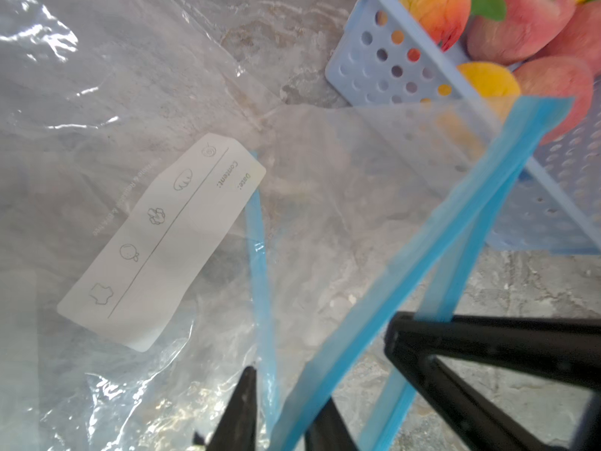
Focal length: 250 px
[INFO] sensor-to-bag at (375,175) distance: 23cm
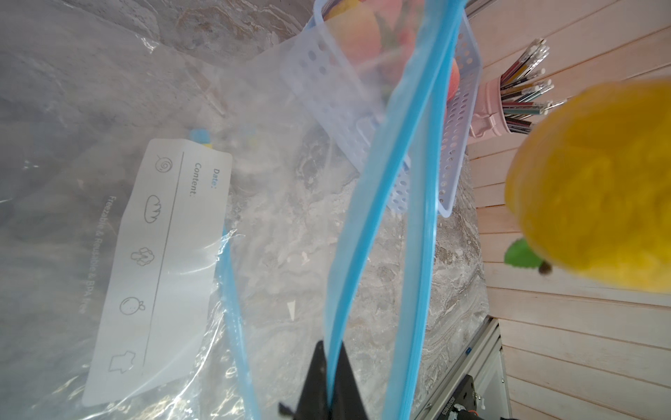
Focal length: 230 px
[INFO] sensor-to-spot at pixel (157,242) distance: 17cm
